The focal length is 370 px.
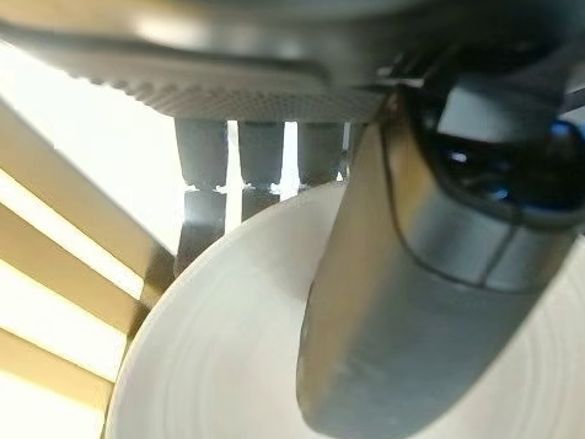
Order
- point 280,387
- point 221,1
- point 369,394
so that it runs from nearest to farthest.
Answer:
point 221,1
point 369,394
point 280,387

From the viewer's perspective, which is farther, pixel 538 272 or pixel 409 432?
pixel 409 432

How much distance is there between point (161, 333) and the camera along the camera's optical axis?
8.3 cm

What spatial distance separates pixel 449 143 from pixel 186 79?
1.52 inches

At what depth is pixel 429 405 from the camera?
0.063 meters

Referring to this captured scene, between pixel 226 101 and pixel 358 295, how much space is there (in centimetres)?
3.9

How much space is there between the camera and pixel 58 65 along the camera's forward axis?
0.178 ft

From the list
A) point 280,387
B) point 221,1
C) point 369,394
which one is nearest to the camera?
point 221,1

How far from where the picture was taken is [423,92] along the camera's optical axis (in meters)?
0.049

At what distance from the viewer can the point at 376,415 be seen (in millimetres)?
69

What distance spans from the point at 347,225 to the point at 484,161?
0.023 metres

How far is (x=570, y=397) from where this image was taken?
0.350 ft

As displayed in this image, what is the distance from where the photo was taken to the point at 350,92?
5.5 cm

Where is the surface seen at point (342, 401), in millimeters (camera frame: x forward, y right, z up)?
(71, 10, -35)

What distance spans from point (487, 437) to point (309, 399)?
0.078 metres

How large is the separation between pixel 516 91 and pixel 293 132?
0.054 m

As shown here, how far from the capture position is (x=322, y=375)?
0.071 meters

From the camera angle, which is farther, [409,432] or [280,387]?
[280,387]

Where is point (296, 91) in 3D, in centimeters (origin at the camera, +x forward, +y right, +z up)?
(5.8, 0.1, 2.0)

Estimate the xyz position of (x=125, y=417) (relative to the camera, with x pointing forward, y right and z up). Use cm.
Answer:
(8.7, -3.8, -4.5)

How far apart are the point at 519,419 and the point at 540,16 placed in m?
0.119

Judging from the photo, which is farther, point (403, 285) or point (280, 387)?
point (280, 387)

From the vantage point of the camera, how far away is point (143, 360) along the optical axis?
0.273 feet
